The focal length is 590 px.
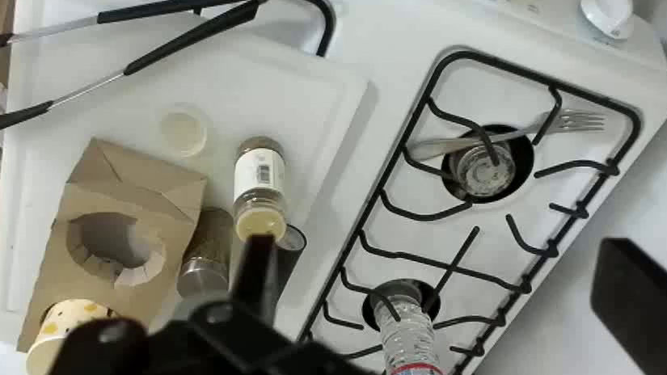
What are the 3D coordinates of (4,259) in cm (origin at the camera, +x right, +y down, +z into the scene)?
(-33.8, 7.5, 60.2)

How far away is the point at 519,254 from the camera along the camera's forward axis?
0.686 metres

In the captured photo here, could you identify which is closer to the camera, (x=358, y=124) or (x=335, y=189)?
(x=358, y=124)

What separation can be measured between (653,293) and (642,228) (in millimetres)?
588

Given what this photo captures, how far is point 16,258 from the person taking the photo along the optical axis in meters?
0.601

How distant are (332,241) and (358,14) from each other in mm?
260

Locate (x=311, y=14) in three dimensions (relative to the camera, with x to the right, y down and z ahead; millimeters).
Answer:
(-19, -147, 504)

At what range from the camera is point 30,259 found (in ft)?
1.976

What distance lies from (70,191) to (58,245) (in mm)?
60

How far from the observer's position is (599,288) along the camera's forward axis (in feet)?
0.519

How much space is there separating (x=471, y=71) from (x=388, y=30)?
96 mm

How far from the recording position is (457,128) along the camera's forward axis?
0.616 metres

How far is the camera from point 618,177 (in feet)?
2.076

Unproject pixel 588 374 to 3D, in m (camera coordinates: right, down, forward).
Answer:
(0.297, 0.218, 0.695)

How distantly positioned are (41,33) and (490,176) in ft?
1.473

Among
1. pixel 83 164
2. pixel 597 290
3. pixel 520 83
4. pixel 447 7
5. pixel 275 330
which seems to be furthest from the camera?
pixel 520 83

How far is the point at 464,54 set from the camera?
54.1 centimetres

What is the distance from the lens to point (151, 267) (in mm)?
522

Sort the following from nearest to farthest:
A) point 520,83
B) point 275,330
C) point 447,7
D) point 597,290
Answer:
point 275,330
point 597,290
point 447,7
point 520,83

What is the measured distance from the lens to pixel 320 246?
0.667 meters

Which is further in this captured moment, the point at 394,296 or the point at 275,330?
the point at 394,296

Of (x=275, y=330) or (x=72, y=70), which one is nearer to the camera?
(x=275, y=330)

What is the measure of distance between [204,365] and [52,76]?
45.2 cm
